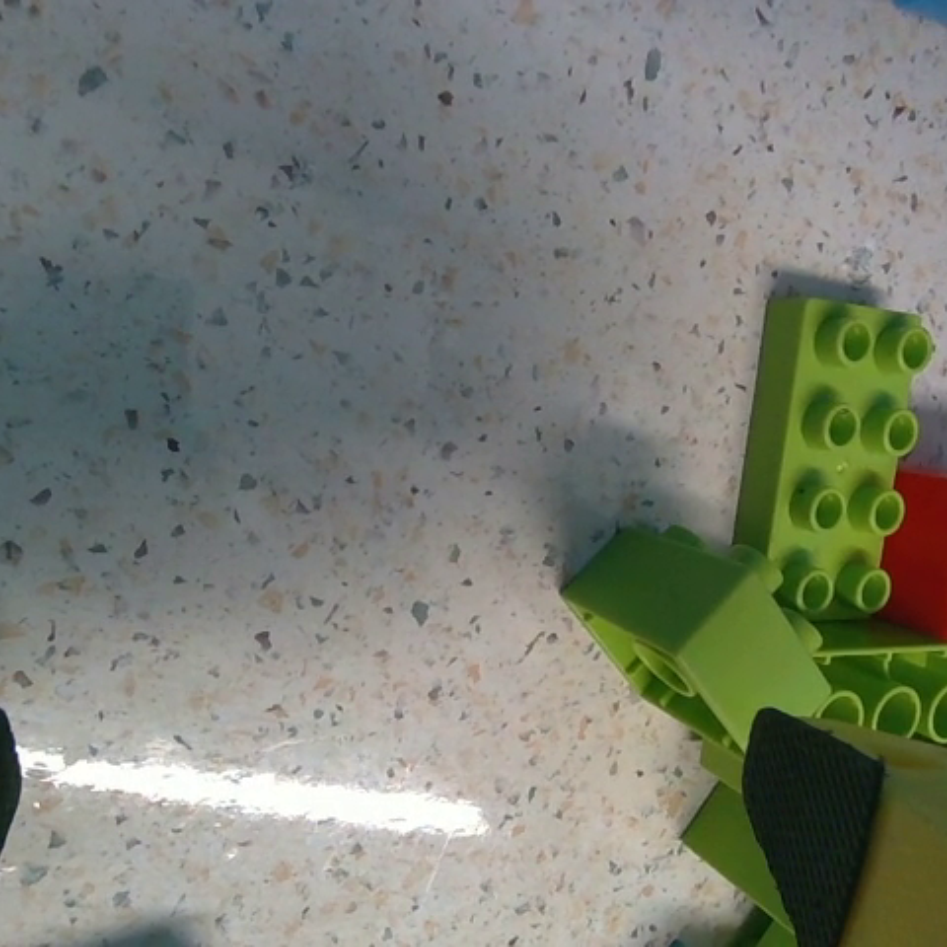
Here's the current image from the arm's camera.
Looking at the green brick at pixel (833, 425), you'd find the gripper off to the left in this shot.
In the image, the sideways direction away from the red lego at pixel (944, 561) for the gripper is left.
